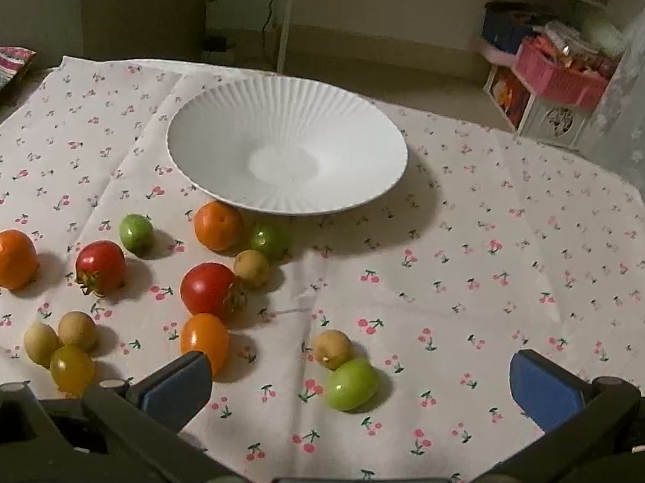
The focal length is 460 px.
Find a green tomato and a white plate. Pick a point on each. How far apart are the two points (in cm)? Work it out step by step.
Green tomato: at (352, 384), depth ~ 26.4 cm
White plate: at (266, 145), depth ~ 42.7 cm
Gap in the image plane ~ 19.9 cm
Depth gap = 42.7 - 26.4 = 16.3 cm
Total distance = sqrt(gap in the image plane**2 + depth gap**2) = sqrt(19.9**2 + 16.3**2) = 25.7 cm
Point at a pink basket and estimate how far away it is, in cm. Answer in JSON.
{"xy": [551, 81], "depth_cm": 111.6}
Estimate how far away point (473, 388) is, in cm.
29.6
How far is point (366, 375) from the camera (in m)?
0.27
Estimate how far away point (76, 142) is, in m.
0.39
